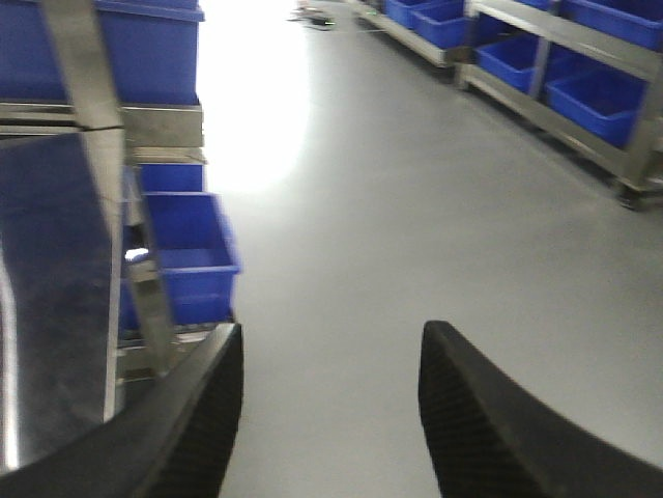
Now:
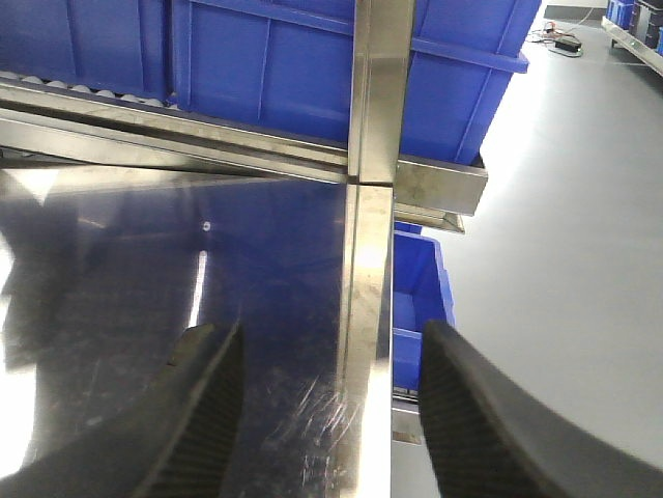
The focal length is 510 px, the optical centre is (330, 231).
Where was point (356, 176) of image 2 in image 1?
[86, 125]
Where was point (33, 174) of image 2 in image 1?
out of view
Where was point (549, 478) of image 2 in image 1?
on the gripper
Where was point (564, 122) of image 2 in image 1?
[325, 87]
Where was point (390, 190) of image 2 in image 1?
[118, 131]
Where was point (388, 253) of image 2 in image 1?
[115, 173]
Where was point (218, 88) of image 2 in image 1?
out of view
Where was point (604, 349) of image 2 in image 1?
[378, 256]
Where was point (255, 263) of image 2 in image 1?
out of view
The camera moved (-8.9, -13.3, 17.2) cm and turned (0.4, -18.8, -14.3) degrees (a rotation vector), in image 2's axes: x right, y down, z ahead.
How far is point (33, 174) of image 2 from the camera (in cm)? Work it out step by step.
Match in image 1: out of view, so can't triangulate
Depth ≈ 66.1 cm
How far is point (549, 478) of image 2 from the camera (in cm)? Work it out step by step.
Match in image 1: it moves with the camera, so can't triangulate
Depth ≈ 6.2 cm
